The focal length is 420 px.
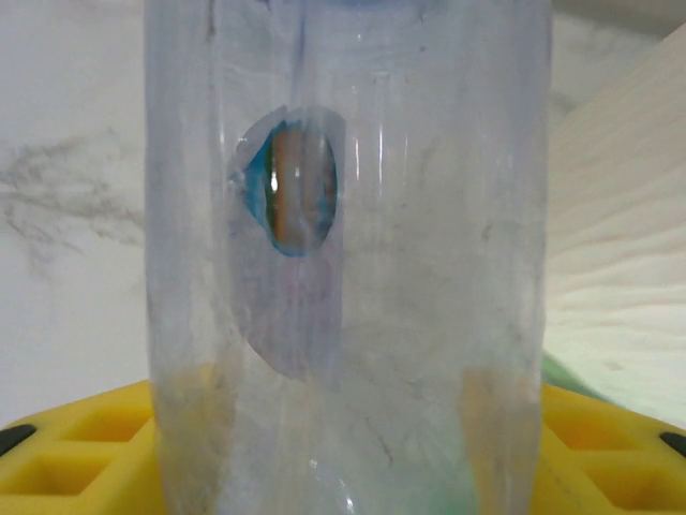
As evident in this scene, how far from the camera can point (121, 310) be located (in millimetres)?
229

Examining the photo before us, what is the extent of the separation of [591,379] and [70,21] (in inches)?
14.62

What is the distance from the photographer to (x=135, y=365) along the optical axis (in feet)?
0.742

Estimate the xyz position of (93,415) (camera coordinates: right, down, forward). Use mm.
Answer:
(-41, 27, 70)

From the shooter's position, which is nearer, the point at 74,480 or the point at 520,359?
the point at 74,480

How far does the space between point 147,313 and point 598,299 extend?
9.07 inches

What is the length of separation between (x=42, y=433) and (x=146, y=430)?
0.015 m

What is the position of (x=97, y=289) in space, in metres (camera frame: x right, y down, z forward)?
(-0.134, 0.018, 0.228)

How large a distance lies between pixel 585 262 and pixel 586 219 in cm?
2.1

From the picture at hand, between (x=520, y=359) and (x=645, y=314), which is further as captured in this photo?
(x=520, y=359)

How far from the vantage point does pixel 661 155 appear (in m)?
0.163

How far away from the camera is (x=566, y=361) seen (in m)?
0.247

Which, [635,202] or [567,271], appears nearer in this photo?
[635,202]

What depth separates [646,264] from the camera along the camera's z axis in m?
0.169

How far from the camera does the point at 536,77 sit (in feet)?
1.047

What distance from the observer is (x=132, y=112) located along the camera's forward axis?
0.249 meters

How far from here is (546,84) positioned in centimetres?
32.3
